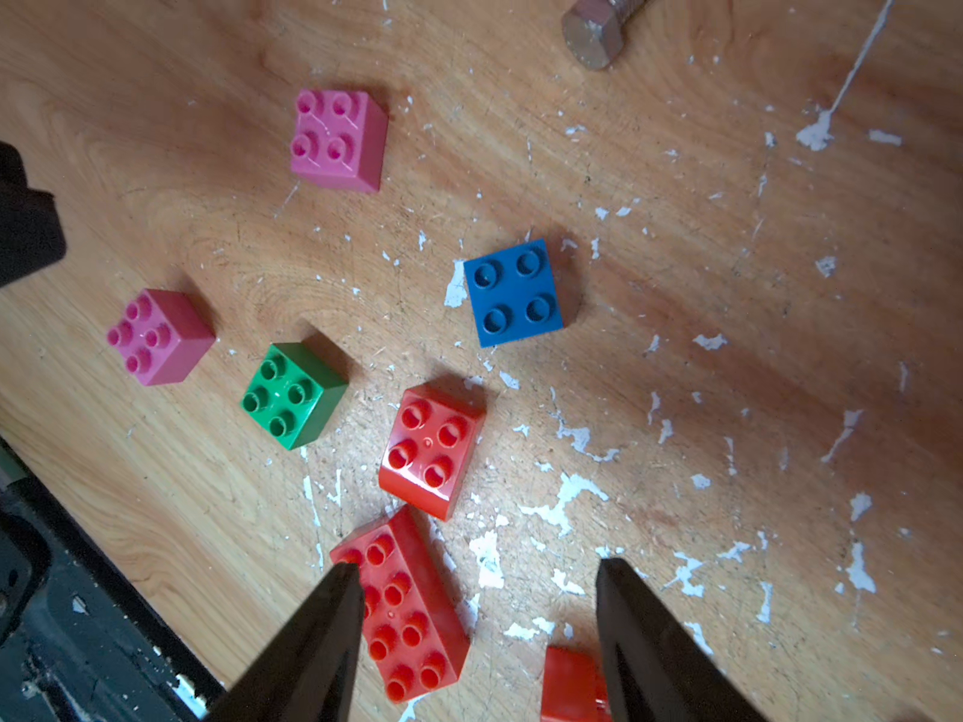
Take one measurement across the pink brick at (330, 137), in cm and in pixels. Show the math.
True size: about 3.5 cm
Endpoints: (295, 134), (384, 144)
Size in the image = sqrt((384 - 295)^2 + (144 - 134)^2) = 90 px
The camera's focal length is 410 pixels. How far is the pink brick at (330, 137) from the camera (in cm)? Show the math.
Distance from the camera = focal length * true size / size in the image = 410 * 3.5 / 90 = 15.9 cm
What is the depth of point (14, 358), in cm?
24.0
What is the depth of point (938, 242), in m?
0.14
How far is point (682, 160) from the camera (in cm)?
15.3
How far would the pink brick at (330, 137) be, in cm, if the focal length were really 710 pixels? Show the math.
Distance from the camera = focal length * true size / size in the image = 710 * 3.5 / 90 = 27.6 cm
